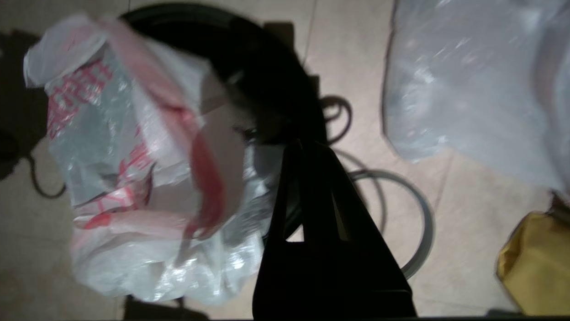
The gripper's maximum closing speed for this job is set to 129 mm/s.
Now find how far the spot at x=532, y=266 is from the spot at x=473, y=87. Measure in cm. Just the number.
34.2

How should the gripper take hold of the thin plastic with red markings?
Gently, pinching a loose fold.

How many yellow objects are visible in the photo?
There is one yellow object visible.

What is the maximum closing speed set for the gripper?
129 mm/s

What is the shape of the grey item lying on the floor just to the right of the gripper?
It is shaped like a ring.

